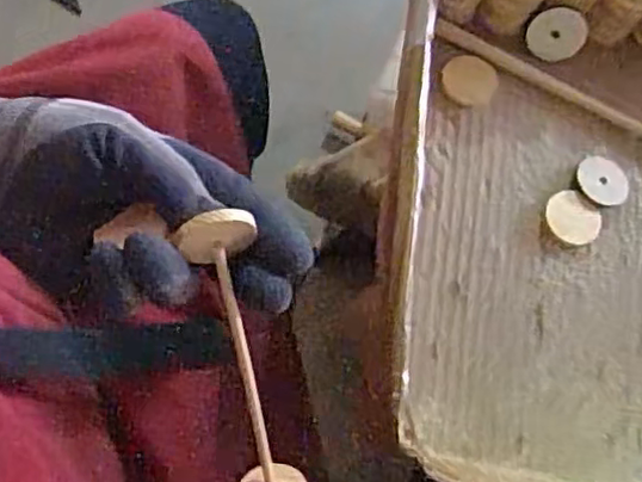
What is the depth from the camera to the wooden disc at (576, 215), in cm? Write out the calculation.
Edges: (571, 189), (571, 249)
Real span parallel to the image plane ≈ 3.7 cm
Span in pixels = 249 − 189 = 60 px
Focal length ≈ 750 px
Depth = focal length × real span / span in pixels = 750 × 3.7 / 60 = 46.2 cm
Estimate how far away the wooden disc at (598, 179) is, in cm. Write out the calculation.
Edges: (575, 182), (629, 182)
Real span parallel to the image plane ≈ 3.4 cm
Span in pixels = 629 − 575 = 54 px
Depth = focal length × real span / span in pixels = 750 × 3.4 / 54 = 47.2 cm
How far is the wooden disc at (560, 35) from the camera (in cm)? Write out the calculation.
Edges: (524, 35), (588, 35)
Real span parallel to the image plane ≈ 4.2 cm
Span in pixels = 588 − 524 = 64 px
Depth = focal length × real span / span in pixels = 750 × 4.2 / 64 = 49.2 cm
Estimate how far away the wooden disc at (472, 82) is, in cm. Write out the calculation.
Edges: (439, 81), (499, 81)
Real span parallel to the image plane ≈ 3.9 cm
Span in pixels = 499 − 439 = 60 px
Depth = focal length × real span / span in pixels = 750 × 3.9 / 60 = 48.8 cm
